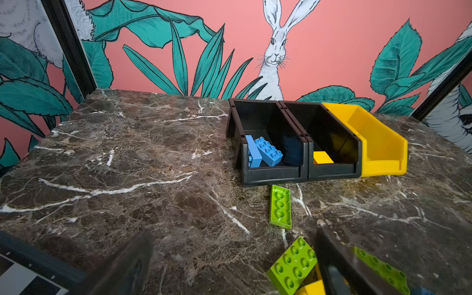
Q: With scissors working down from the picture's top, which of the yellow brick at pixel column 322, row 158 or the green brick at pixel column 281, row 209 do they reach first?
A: The yellow brick.
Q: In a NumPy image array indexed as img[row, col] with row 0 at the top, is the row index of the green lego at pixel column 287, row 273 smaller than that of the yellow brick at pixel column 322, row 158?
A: No.
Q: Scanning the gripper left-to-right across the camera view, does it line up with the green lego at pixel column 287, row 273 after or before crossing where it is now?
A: After.
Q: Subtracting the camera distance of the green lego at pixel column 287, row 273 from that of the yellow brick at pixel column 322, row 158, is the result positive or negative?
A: Positive.
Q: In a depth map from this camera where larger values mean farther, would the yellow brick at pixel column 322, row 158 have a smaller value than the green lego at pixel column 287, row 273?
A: No.
